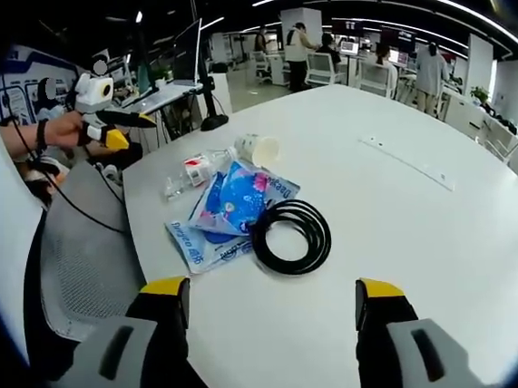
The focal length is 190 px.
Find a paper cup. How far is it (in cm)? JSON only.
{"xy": [259, 150], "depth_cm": 38.5}
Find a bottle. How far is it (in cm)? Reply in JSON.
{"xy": [197, 169], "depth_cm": 35.4}
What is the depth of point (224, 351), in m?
0.161
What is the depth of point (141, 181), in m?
0.428
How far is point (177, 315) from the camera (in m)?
0.065
